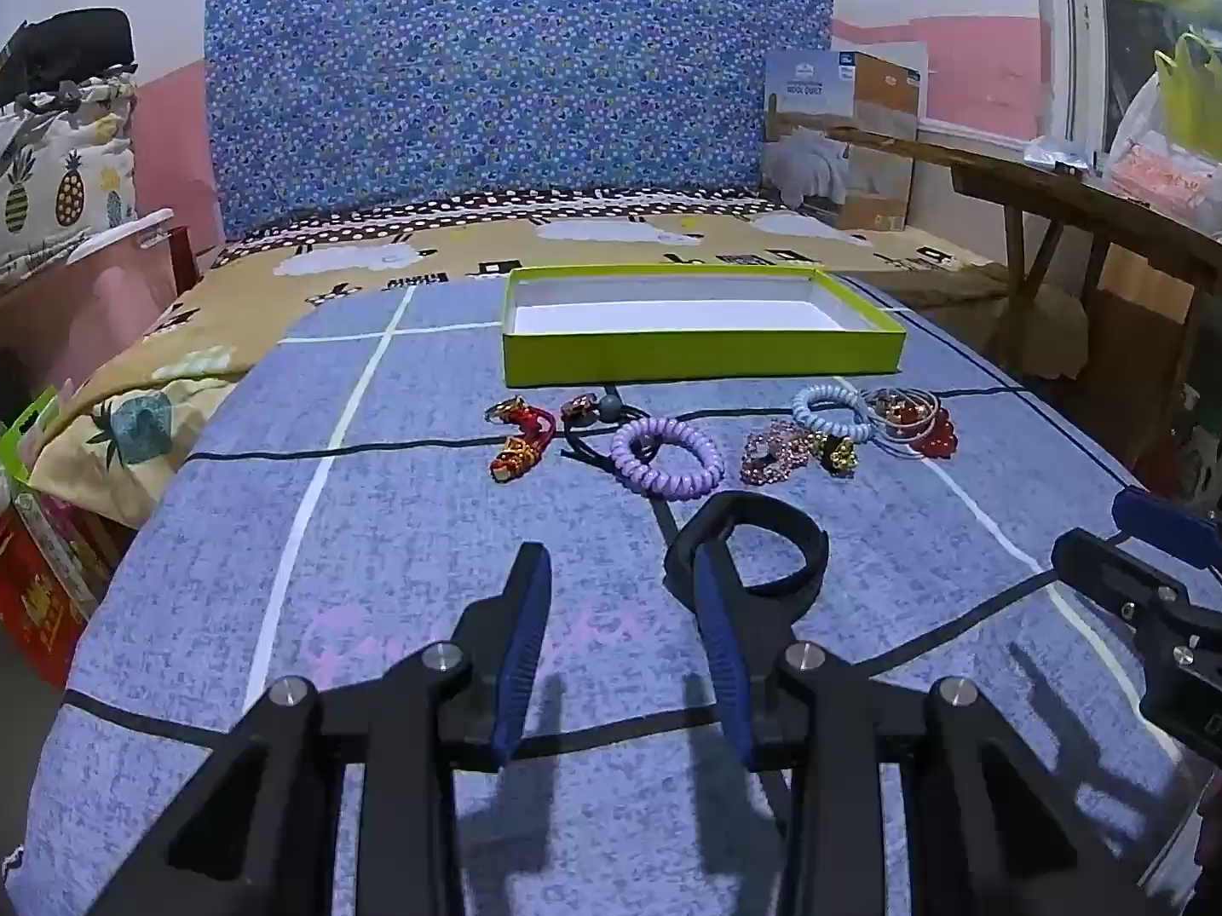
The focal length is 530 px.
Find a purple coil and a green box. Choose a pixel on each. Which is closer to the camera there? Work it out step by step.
Purple coil: pixel (638, 475), depth ≈ 22.3 cm
Green box: pixel (795, 337), depth ≈ 31.7 cm
Depths: 22.3 < 31.7
Closer to the camera: purple coil
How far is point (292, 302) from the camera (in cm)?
65.6
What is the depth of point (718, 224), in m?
1.18
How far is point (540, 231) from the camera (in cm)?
104.0
